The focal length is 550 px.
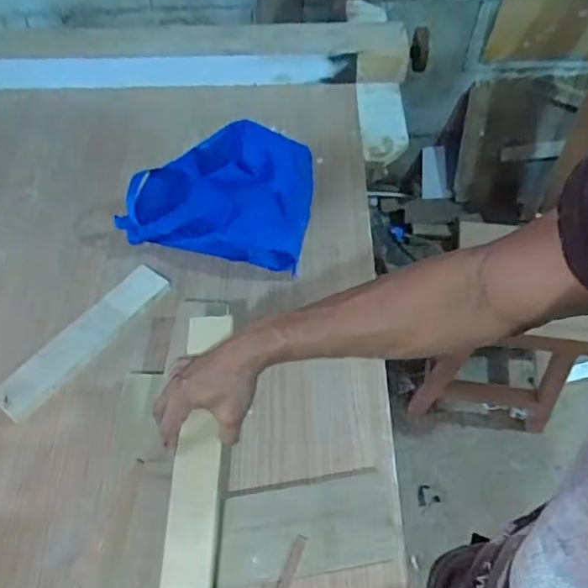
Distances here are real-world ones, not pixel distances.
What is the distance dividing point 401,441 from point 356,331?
1.09 m

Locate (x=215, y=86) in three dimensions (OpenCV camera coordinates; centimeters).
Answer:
(-16.2, -42.1, 116.0)

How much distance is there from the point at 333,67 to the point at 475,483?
106.0 centimetres

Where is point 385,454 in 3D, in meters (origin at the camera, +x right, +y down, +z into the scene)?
(0.114, 0.203, 0.690)

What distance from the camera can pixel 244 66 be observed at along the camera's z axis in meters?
1.14

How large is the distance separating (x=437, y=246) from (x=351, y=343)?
148.6 centimetres

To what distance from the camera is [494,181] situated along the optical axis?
6.086ft

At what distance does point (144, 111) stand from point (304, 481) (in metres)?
0.89

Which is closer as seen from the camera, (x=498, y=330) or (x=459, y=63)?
(x=498, y=330)

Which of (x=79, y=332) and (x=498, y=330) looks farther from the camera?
(x=79, y=332)

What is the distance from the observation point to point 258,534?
1.986 ft

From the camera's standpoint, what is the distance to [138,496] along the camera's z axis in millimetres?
611

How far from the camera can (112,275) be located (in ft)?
2.84

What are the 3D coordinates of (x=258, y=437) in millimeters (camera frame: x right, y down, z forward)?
(-45, 180, 682)

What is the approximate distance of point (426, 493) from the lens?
4.636 feet

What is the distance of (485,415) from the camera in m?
1.55

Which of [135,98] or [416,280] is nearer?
[416,280]

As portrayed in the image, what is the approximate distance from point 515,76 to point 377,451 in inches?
53.18

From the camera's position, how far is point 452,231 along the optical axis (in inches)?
75.06

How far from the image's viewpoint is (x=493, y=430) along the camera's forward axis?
1523 mm

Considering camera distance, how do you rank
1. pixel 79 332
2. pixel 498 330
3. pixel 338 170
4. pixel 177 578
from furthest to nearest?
pixel 338 170 > pixel 79 332 > pixel 177 578 > pixel 498 330

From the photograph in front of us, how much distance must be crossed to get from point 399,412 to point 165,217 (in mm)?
933

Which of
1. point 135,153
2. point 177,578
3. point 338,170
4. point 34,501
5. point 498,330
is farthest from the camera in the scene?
point 135,153
